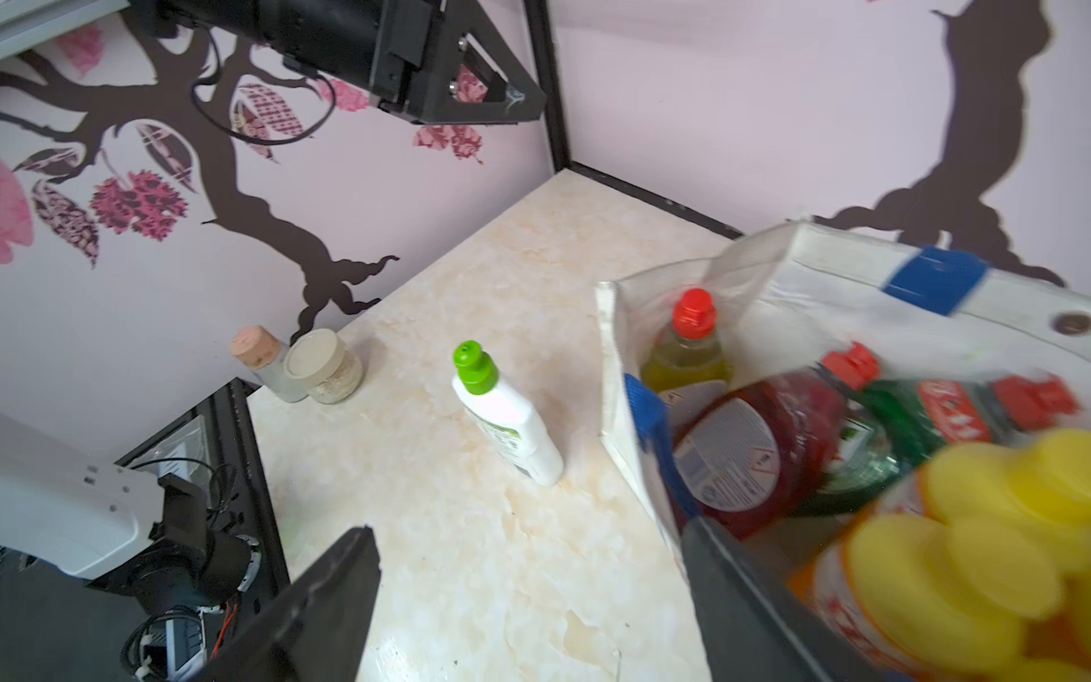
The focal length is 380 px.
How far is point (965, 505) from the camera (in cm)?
17.2
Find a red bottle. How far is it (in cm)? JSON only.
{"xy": [756, 450], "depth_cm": 30.1}
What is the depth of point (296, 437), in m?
0.545
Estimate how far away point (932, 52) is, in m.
0.351
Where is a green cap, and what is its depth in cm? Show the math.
Position in the image: (479, 375)
Edge pixels: (460, 344), (489, 390)
Span in pixels = √((489 - 460)² + (390 - 344)²) = 54 px
Physical span ≈ 4.2 cm
Distance = focal length · physical span / span in pixels = 380 · 4.2 / 54 = 29.6 cm
